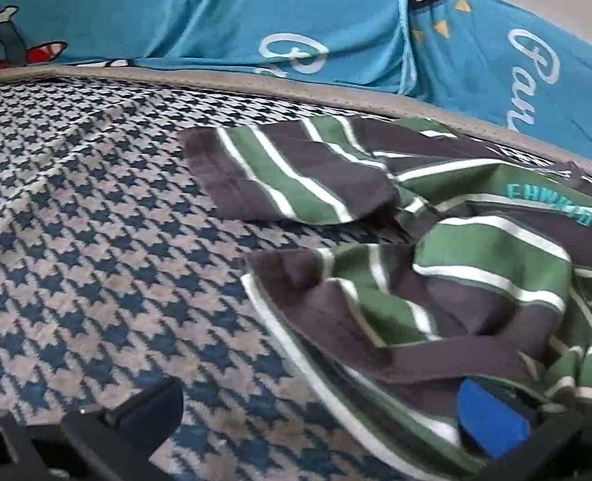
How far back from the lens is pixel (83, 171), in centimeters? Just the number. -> 28.8
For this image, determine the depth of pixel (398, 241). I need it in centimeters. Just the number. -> 27.1
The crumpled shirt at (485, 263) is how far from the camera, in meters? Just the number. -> 0.210
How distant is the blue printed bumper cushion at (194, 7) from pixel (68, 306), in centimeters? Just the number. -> 39.6
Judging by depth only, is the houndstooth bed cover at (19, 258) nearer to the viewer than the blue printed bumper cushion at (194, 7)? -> Yep
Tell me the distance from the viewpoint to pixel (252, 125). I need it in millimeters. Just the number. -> 372
